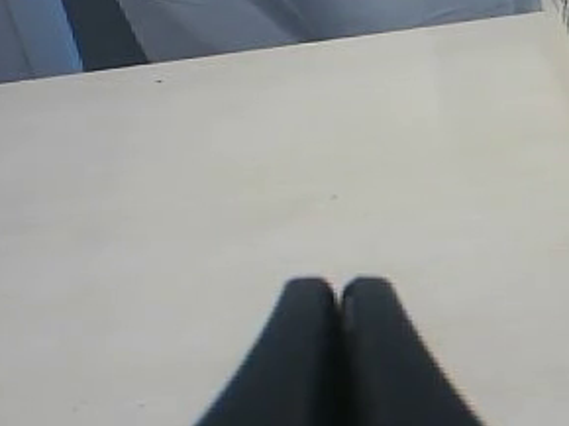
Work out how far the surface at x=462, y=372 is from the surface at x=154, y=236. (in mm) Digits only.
197
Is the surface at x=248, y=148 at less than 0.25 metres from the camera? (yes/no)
no
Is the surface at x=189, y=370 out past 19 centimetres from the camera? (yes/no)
yes
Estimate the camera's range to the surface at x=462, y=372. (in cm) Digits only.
39.8
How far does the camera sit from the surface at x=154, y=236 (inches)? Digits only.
20.7
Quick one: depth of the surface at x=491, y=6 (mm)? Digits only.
850
